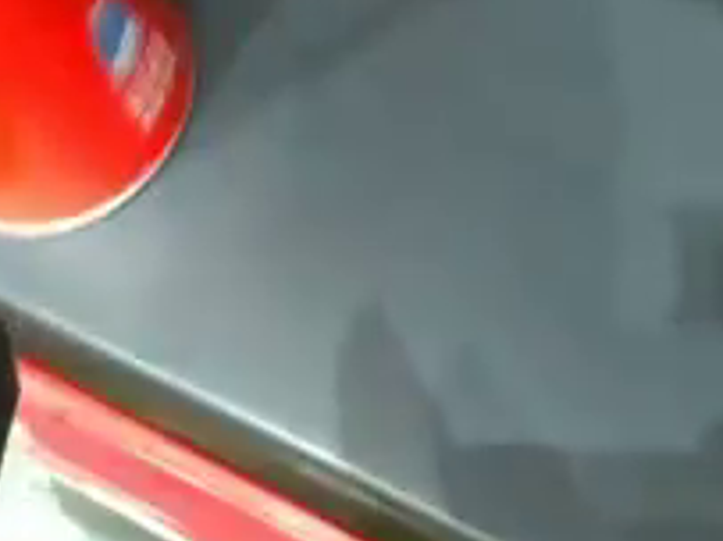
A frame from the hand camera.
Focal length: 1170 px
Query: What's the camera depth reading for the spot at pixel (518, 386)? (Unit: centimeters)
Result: 23.2
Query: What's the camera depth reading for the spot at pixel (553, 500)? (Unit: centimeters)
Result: 22.4
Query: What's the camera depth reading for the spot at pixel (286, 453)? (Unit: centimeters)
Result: 23.5
